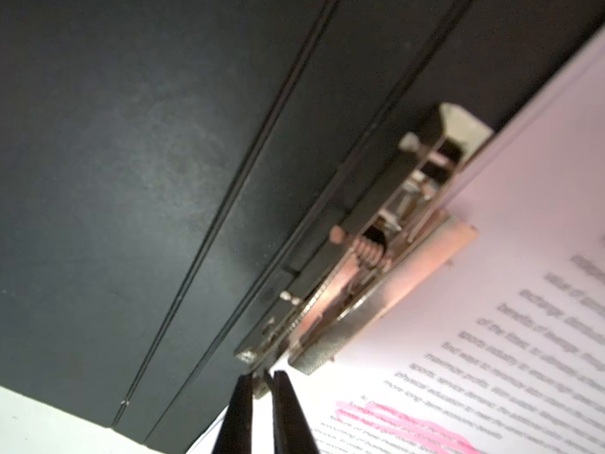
A string stretched from the point at (184, 180) to the point at (386, 236) would measure 5 cm.
The distance from the camera to the point at (177, 203) is 7 cm.
The camera sees the point at (440, 23) at a depth of 6 cm.
